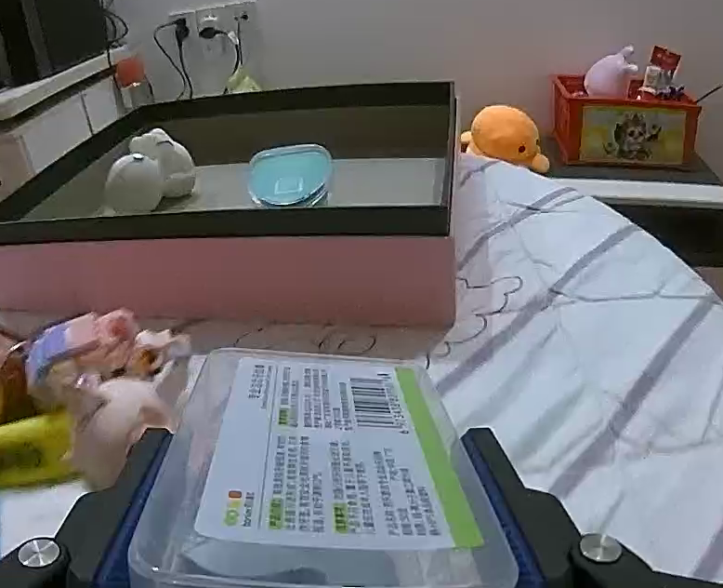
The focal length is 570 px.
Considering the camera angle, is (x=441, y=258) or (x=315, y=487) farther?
(x=441, y=258)

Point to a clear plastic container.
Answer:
(325, 552)

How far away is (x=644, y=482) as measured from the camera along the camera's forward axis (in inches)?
6.72

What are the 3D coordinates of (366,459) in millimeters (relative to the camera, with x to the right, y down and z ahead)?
(1, 31, 104)

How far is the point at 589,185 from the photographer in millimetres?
1086

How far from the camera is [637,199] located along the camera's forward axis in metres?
1.03

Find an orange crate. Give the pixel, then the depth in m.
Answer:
[622,123], 1.108 m

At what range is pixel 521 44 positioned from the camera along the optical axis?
124.7 cm

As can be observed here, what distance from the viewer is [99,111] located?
1.25m

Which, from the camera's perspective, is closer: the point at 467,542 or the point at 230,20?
the point at 467,542

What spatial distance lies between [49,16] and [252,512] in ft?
4.54

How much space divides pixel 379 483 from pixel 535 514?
0.03 metres

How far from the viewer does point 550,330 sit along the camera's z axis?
0.24 meters

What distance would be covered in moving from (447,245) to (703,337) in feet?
0.41

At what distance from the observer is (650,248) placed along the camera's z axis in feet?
0.97

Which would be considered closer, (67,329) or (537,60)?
(67,329)

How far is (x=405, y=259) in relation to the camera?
0.806ft

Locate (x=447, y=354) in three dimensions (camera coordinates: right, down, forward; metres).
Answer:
(0.036, 0.026, 0.240)

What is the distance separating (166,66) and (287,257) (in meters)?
1.36
